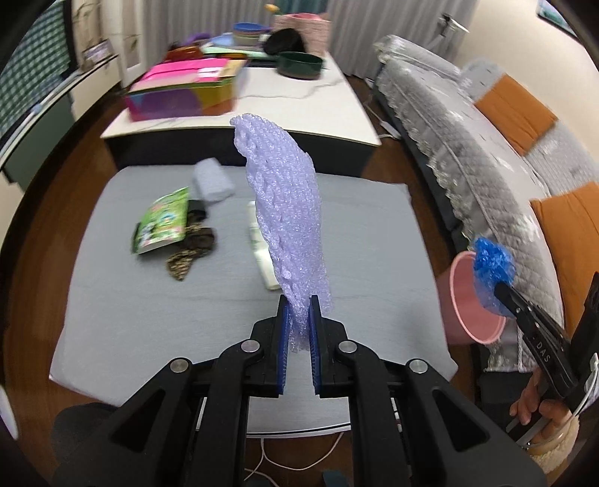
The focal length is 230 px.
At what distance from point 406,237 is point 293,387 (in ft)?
1.128

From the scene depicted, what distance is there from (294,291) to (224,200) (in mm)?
334

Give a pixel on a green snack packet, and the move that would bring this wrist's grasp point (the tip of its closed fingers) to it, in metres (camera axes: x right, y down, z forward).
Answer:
(161, 225), offset (-0.211, -0.065, 0.175)

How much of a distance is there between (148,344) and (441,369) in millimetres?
476

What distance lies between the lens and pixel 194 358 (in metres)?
0.264

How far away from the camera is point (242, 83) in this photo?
0.403 meters

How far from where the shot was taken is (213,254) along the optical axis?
0.344 meters

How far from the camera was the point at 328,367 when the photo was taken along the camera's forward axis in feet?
0.227

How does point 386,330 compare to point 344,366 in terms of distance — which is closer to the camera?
point 344,366

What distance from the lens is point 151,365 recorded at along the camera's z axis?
0.796 feet

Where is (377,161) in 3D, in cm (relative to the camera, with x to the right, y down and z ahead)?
(38.1, -41.1, 104.4)

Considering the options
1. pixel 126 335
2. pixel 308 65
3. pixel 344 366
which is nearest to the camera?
pixel 344 366

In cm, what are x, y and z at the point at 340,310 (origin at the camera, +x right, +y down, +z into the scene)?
(6.0, 9.9, 33.7)

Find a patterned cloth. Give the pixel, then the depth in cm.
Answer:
(191, 249), 32.2 cm

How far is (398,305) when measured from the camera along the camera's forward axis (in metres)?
0.356

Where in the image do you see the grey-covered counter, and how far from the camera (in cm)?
[356, 262], 38.2 cm

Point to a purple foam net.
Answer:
(285, 210)

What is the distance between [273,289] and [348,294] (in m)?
0.118

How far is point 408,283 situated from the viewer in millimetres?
380

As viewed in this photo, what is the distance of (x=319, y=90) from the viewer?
49.9 cm
